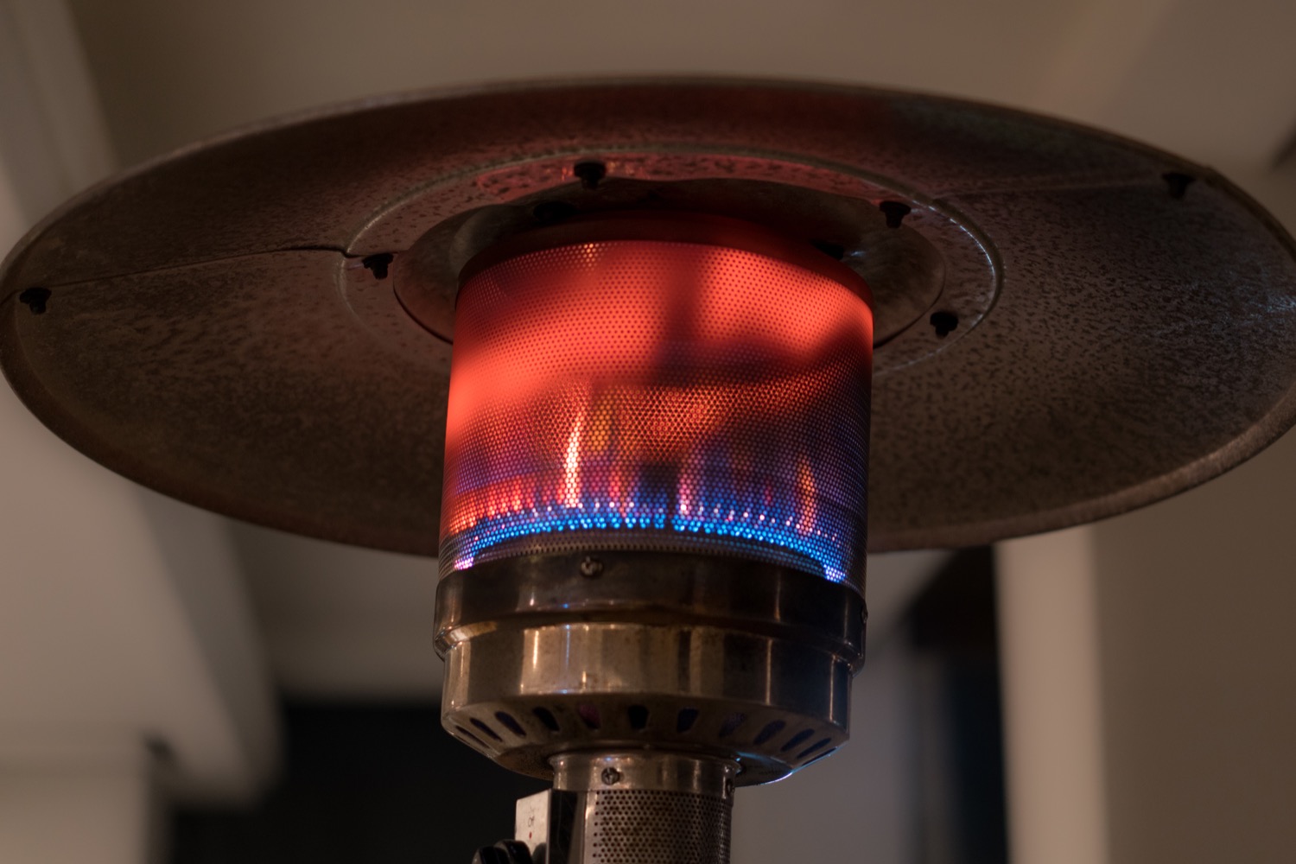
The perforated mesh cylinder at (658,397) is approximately 0.26 m in width.
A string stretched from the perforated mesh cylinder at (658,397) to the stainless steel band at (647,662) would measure 0.17 m.
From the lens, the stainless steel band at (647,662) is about 1.34 m away.
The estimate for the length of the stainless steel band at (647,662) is 0.25 m.
